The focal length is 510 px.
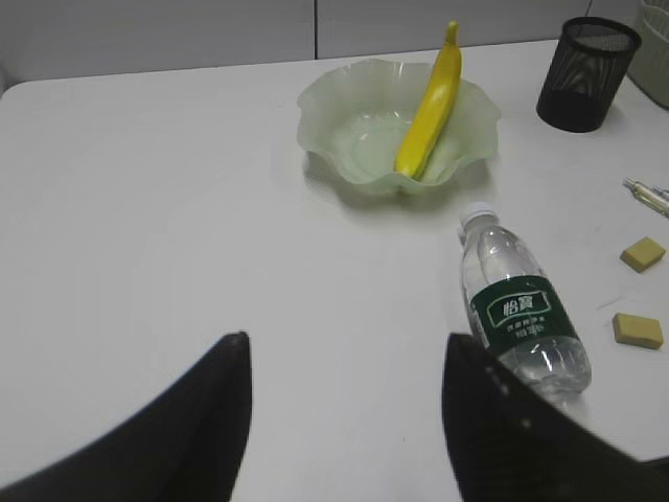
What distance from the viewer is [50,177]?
1.742 ft

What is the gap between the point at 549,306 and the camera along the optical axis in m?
0.367

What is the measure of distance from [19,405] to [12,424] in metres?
0.014

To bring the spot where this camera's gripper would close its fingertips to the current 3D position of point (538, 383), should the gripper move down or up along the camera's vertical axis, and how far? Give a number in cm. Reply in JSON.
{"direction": "down", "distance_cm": 6.6}

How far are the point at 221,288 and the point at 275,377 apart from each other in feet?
0.318

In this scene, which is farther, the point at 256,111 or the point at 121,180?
the point at 256,111

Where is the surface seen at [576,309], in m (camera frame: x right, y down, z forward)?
(0.200, 0.064, 0.429)

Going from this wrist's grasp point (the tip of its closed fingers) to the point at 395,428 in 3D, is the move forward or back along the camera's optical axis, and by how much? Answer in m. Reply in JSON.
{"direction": "forward", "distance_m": 0.237}

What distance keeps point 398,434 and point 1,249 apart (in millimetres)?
379

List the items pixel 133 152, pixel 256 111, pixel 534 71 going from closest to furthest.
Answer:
pixel 133 152 < pixel 256 111 < pixel 534 71

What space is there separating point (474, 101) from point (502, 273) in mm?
238

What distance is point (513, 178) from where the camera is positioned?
542 millimetres

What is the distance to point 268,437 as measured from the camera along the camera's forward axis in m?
0.351

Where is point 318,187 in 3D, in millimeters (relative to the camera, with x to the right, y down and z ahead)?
(-17, -45, 527)

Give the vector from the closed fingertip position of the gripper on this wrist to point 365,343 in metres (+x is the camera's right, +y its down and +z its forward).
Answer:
(0.021, 0.052, 0.282)

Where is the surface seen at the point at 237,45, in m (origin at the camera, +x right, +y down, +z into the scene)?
(-0.127, -0.244, 0.677)

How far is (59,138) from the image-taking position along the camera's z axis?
577mm

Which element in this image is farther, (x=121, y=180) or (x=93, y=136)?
(x=93, y=136)

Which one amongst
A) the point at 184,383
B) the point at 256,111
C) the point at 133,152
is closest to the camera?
the point at 184,383

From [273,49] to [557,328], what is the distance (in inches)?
20.23

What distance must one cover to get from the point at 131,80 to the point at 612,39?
578mm

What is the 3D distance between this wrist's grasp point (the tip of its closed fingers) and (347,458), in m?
0.251

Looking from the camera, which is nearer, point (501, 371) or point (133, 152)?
point (501, 371)

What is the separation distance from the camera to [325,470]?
337mm

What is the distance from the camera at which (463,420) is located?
10.3cm

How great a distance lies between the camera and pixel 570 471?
6.8 cm

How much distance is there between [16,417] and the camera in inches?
14.14
